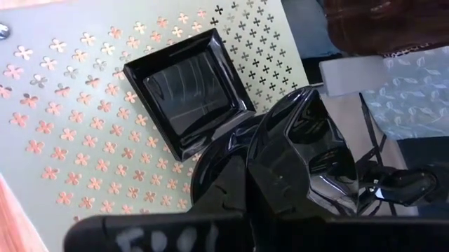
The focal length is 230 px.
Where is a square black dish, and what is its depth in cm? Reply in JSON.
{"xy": [184, 80], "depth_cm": 14.2}
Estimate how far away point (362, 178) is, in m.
0.479
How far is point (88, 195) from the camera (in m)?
0.128
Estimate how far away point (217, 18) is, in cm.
17.4
